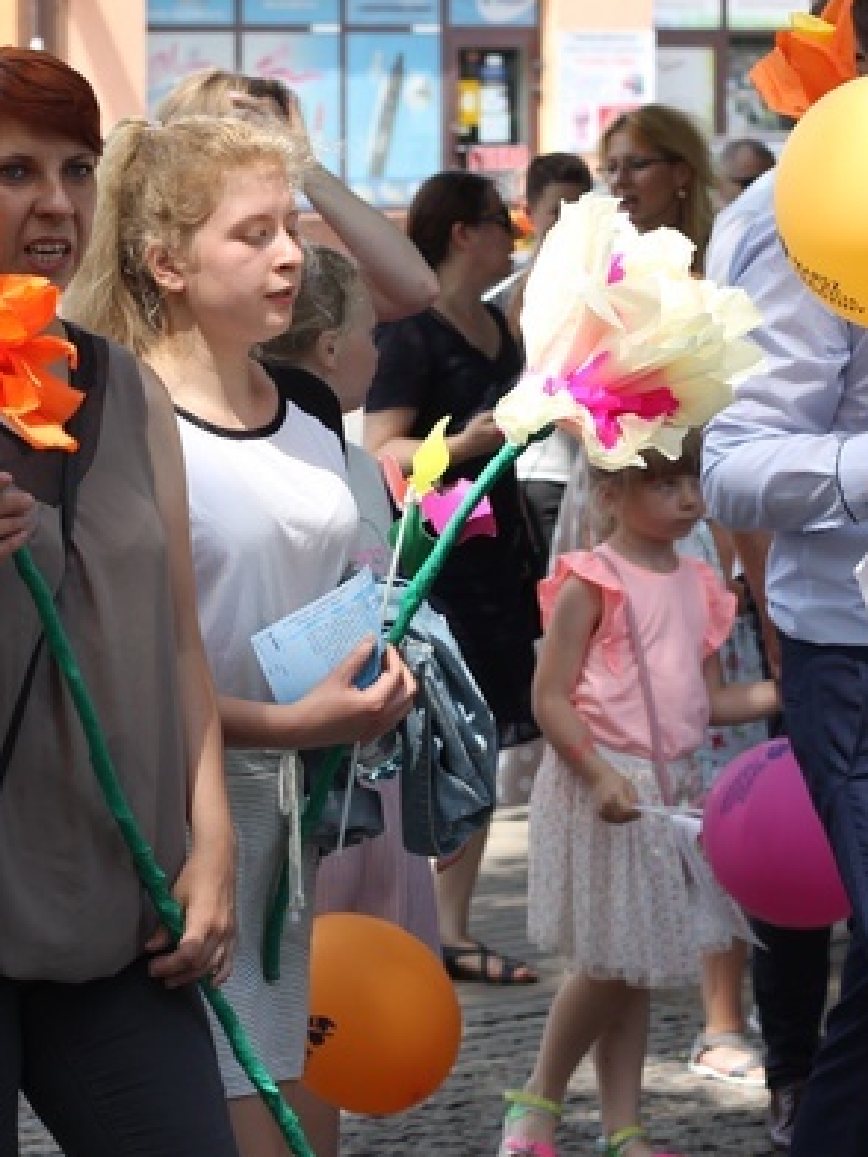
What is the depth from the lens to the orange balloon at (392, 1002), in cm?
529.3
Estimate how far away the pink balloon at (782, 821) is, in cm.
613.3
